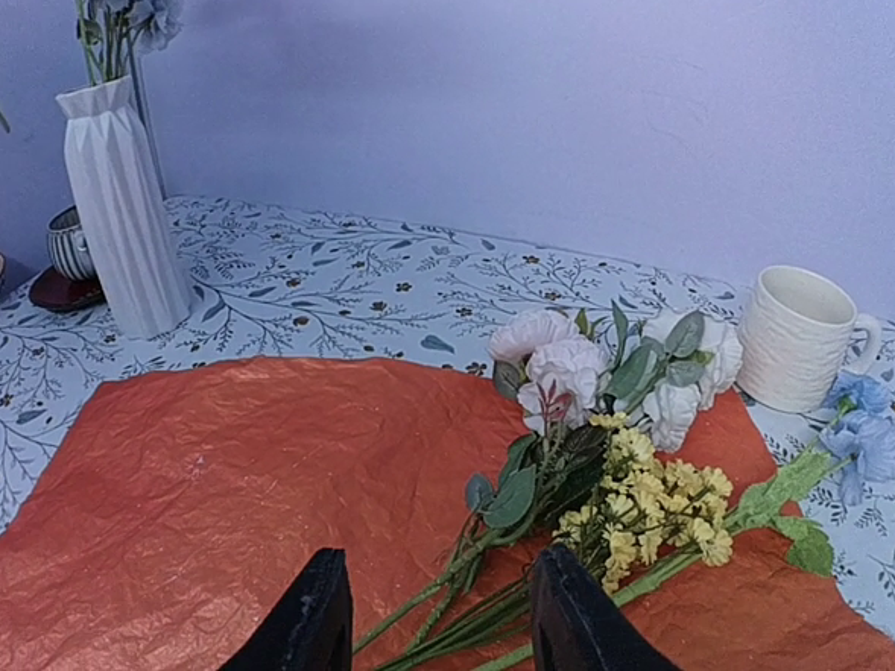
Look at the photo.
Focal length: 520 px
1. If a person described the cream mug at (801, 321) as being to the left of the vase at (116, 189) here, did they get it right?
No.
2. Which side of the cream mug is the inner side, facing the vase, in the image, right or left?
Left.
